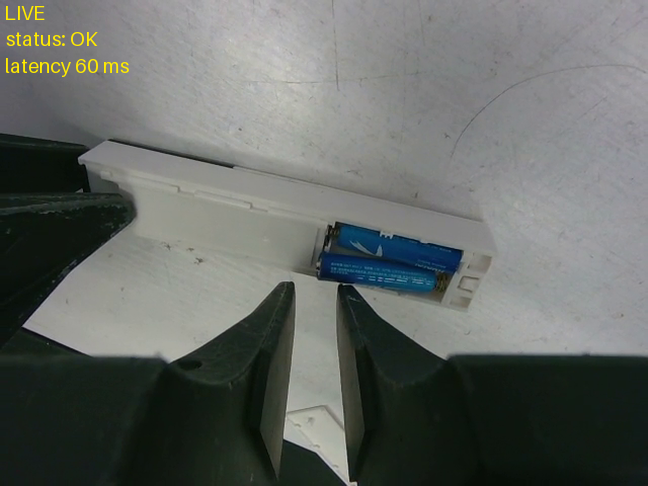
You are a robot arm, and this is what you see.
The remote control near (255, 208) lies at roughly 13.8cm from the camera.
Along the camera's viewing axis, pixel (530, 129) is 13.2cm out.
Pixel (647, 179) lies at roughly 13.5cm from the camera.
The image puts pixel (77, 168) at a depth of 14.6cm.
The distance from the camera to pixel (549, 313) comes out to 17.4cm.
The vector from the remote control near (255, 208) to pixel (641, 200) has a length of 13.7cm.
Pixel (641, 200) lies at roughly 14.0cm from the camera.
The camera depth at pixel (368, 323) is 10.1cm.
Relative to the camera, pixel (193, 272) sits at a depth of 19.0cm.
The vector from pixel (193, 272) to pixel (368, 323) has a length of 11.6cm.
